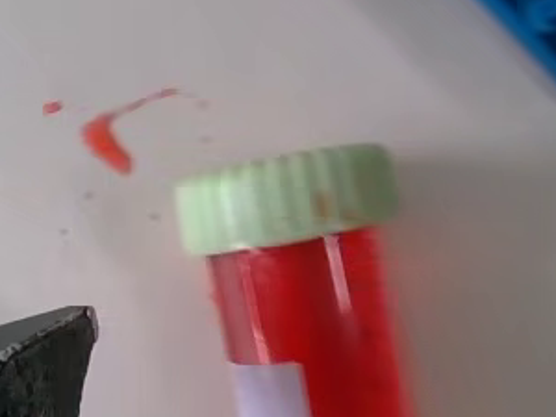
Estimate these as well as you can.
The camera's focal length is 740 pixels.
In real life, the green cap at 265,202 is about 3.4 cm long.
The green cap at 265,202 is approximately 1.3 cm in width.
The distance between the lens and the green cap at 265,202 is 10.9 cm.
